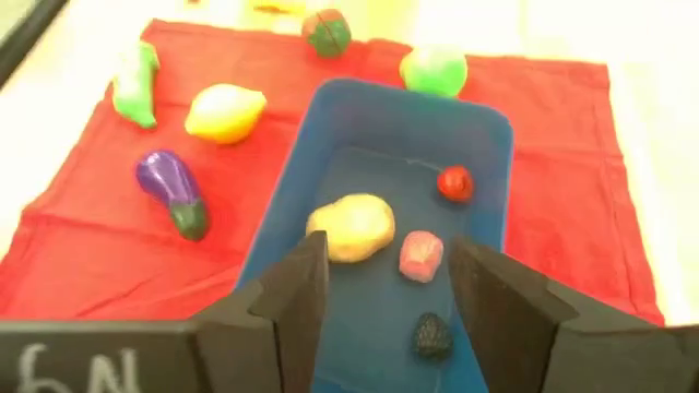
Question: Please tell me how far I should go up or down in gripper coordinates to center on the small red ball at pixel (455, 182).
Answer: Go 2.4 cm down.

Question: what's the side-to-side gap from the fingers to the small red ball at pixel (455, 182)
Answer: My estimate is 6.6 cm right.

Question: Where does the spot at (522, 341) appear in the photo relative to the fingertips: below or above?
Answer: The spot at (522, 341) appears below the fingertips in the photo.

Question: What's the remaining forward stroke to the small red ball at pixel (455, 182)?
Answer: Looks like 14.3 cm.

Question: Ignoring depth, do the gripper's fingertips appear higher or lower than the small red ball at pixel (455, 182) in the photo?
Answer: The gripper's fingertips are lower in the photo.

